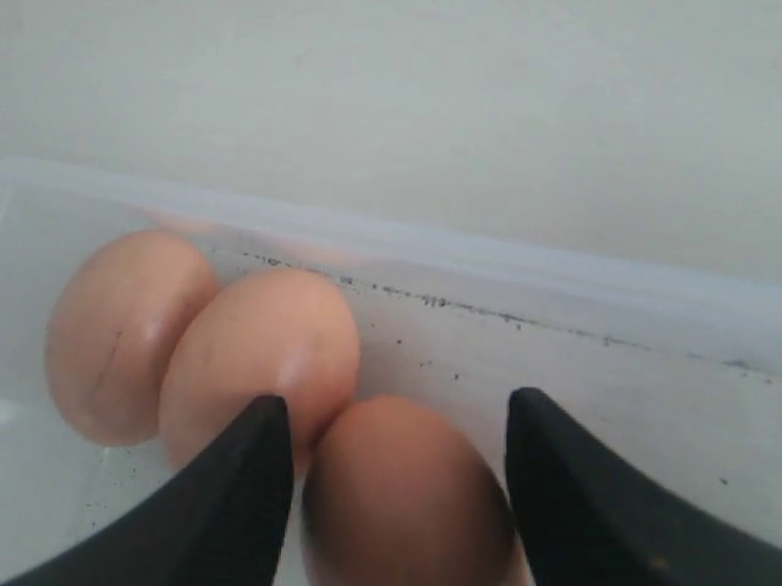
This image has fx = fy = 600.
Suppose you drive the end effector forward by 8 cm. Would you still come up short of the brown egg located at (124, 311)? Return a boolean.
False

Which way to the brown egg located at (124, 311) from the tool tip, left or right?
Left

